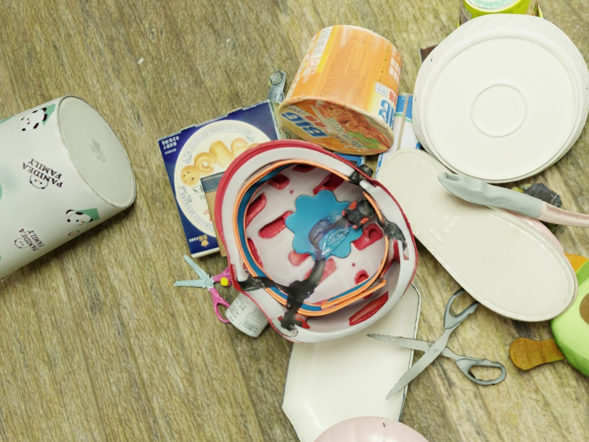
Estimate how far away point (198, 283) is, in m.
0.856
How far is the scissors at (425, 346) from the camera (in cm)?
71.9
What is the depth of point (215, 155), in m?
0.812
